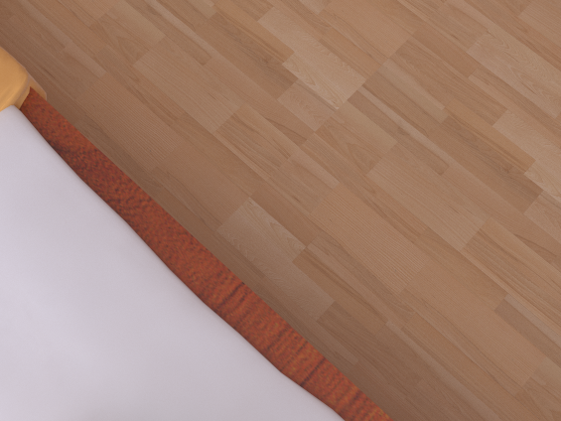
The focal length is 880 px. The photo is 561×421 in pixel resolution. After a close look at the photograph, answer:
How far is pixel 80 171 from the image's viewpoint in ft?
3.14

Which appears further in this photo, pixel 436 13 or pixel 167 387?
pixel 436 13

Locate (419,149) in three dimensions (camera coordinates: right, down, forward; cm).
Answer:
(20, -9, 130)

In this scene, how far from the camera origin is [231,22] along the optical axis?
1.36 metres

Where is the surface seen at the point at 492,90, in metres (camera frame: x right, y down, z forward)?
(0.32, -0.18, 1.34)

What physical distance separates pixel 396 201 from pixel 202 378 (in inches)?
19.9

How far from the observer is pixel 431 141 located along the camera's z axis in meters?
1.31

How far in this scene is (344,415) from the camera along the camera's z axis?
89cm

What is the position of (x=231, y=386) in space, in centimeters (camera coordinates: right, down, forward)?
(-5, 17, 87)

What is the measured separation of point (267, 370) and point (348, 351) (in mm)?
327

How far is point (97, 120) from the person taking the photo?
4.22 ft

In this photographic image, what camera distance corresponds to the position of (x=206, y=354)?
2.88 ft

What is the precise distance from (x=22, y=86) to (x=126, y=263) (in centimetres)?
24

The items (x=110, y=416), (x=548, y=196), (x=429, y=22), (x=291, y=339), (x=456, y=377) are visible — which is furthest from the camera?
(x=429, y=22)

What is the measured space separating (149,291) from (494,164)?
619 millimetres

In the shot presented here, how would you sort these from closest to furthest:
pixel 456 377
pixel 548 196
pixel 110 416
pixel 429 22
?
pixel 110 416 < pixel 456 377 < pixel 548 196 < pixel 429 22

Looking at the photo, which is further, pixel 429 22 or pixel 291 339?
pixel 429 22

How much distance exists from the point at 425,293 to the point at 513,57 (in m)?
0.41

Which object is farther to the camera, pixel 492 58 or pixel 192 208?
pixel 492 58

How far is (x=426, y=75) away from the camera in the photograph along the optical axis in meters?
1.34

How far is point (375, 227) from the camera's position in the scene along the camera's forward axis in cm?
126

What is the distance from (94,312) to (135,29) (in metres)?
0.61

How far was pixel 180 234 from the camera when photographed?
941mm
